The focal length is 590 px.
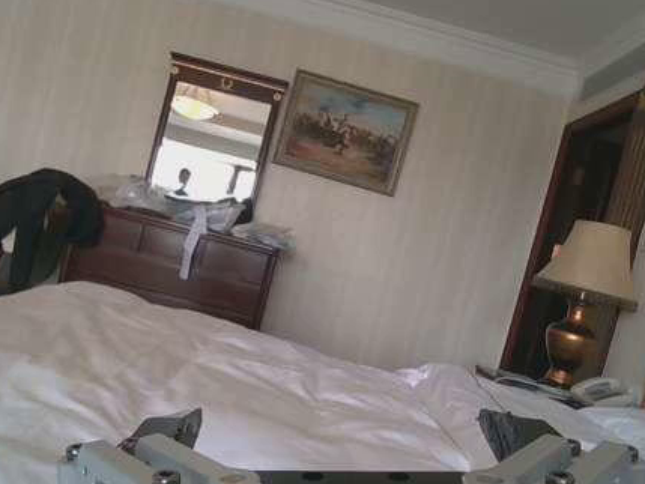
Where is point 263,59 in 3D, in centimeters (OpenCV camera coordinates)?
(-37.7, -116.8, 385.3)

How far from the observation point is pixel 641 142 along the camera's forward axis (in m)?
2.869

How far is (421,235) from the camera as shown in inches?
152.81

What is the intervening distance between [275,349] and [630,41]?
2.826m

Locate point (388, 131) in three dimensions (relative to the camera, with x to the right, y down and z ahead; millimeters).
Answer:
(427, -710, 3870)

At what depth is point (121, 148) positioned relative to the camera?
3.795 metres

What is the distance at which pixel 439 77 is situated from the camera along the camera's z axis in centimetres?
390.4

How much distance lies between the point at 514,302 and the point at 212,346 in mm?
2890

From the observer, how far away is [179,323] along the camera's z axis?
160.9cm

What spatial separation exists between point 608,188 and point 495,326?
1.116 meters

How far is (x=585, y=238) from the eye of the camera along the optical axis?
8.269 feet

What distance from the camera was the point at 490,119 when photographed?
154.10 inches

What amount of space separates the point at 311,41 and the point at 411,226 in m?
1.352

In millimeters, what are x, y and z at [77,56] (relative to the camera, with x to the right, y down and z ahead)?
(-1562, -1181, 3795)

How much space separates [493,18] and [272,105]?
143.9 centimetres

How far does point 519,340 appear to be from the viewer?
12.346 feet

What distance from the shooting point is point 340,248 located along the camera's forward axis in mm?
3855

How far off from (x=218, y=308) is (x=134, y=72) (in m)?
1.656
